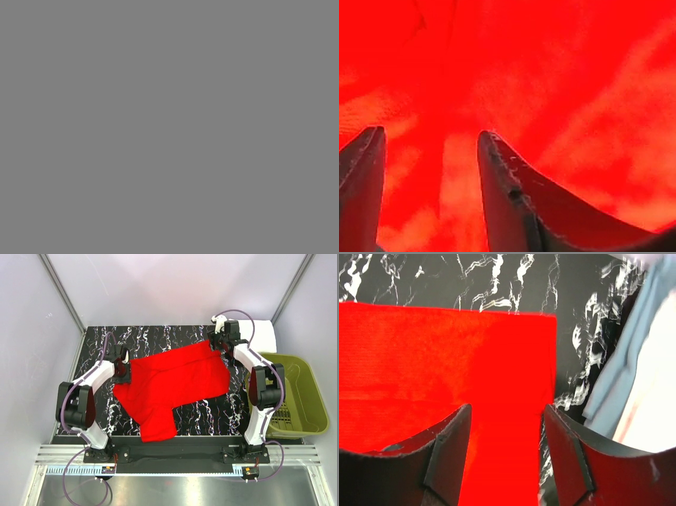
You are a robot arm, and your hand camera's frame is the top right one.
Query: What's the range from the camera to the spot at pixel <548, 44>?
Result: 18.9 cm
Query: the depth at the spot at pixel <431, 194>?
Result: 22.0 cm
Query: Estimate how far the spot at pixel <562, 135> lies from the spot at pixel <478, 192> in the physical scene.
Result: 4.9 cm
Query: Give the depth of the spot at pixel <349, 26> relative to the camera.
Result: 16.8 cm
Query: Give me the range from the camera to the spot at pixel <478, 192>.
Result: 22.8 cm
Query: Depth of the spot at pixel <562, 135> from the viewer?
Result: 21.5 cm
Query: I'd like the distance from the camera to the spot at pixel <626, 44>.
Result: 19.5 cm
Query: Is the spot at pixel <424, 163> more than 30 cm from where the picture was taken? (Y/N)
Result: N
